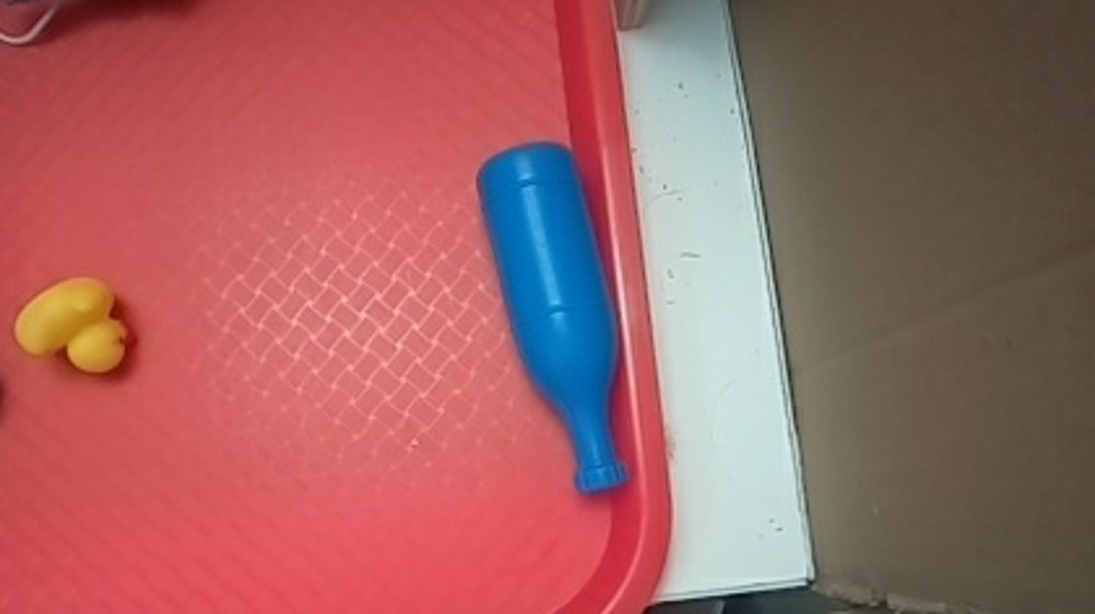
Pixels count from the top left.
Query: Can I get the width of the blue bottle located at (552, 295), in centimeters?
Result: 3.3 cm
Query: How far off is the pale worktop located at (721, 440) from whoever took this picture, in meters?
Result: 0.299 m
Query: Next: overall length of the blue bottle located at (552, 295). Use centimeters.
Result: 11.5 cm
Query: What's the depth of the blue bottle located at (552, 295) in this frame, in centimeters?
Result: 27.3 cm
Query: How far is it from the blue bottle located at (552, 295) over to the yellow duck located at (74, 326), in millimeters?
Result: 162 mm
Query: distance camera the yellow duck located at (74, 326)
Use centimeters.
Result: 28.8 cm
